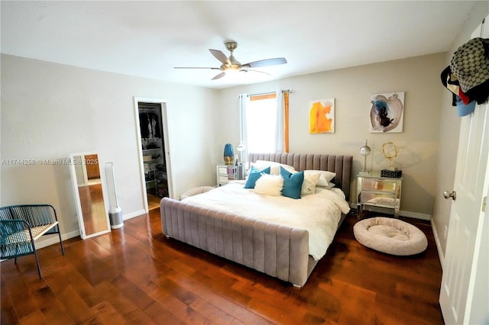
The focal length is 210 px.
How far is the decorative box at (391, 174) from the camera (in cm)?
325.0
